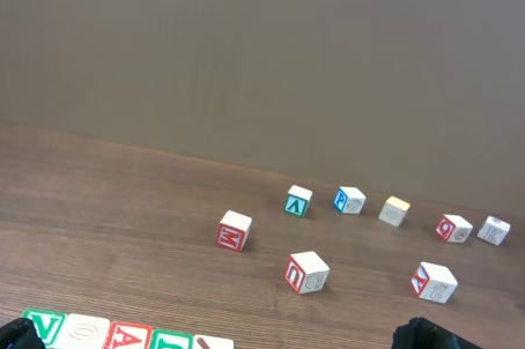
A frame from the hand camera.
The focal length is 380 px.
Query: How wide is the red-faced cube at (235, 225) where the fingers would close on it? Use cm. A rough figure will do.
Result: 3
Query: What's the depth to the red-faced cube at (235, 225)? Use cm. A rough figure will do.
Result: 41
